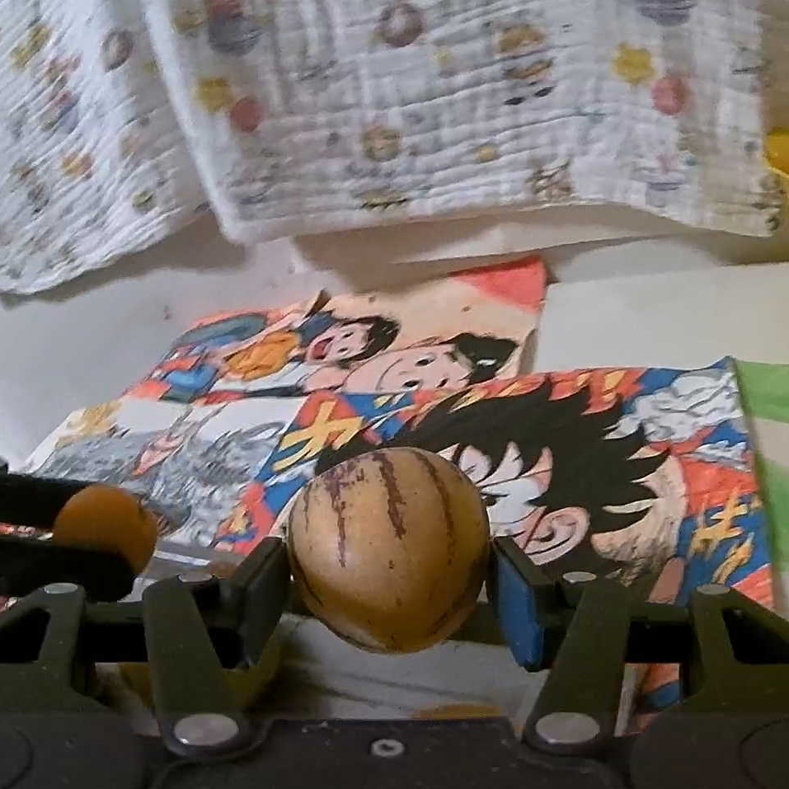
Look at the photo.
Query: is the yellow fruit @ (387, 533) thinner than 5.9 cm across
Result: yes
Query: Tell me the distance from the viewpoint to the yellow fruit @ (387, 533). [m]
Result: 0.126 m
